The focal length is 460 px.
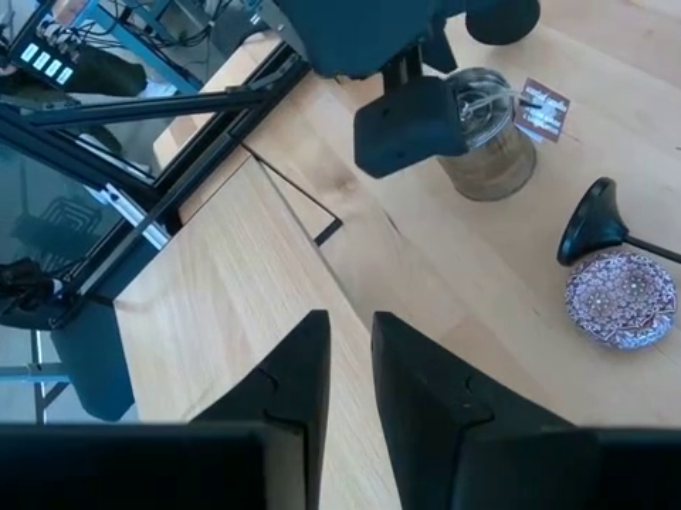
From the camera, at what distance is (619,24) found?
42.2cm

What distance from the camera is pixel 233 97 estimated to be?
2.006 ft

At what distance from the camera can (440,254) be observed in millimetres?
433

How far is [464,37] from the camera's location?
1.674ft

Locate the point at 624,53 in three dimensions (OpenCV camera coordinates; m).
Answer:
(0.245, -0.175, 0.409)

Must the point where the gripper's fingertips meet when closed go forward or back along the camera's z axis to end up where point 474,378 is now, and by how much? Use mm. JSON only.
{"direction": "back", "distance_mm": 37}

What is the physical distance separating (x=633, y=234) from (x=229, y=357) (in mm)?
313

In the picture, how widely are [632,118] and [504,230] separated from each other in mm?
133

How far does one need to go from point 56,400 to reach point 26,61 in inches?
61.85

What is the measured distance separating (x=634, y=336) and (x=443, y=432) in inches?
11.50

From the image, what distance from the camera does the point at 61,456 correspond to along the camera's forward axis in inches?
1.27

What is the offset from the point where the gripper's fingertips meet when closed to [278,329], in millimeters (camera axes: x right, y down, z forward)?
(-46, 33, 202)

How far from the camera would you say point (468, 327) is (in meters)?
0.395

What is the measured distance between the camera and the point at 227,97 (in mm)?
609

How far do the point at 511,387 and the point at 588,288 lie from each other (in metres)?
0.095

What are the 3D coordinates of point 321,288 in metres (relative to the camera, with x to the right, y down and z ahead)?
(-0.013, 0.022, 0.305)

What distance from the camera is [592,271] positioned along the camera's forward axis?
32.7cm

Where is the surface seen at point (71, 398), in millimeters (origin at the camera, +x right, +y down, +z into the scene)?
(-1295, 694, 2125)

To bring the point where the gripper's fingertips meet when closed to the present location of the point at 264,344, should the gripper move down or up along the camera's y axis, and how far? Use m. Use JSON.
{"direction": "down", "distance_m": 0.044}

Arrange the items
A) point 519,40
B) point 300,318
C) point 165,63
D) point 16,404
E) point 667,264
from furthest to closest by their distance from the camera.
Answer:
point 16,404
point 165,63
point 519,40
point 667,264
point 300,318

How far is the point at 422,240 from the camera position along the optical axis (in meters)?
0.447

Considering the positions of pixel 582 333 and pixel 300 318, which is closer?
pixel 300 318

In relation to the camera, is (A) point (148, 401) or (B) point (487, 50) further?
(B) point (487, 50)

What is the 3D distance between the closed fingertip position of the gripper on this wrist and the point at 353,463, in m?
0.170

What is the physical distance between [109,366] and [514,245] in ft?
3.454

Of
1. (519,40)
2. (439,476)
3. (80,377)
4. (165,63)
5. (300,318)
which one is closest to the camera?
(439,476)

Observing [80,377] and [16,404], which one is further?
[16,404]
